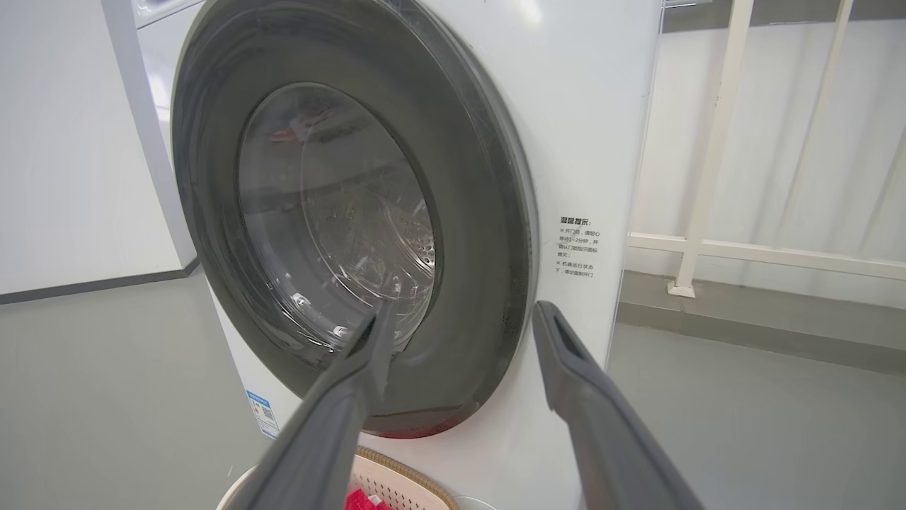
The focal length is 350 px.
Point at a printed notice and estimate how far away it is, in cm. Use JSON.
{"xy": [580, 238], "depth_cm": 26.6}
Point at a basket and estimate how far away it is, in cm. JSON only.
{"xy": [385, 479], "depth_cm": 50.3}
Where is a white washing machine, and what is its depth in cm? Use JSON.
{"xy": [407, 132], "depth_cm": 27.0}
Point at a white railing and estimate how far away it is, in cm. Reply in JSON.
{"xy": [690, 245], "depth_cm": 103.8}
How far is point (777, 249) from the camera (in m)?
0.965
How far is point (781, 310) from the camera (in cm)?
98.4
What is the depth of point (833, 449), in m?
0.635
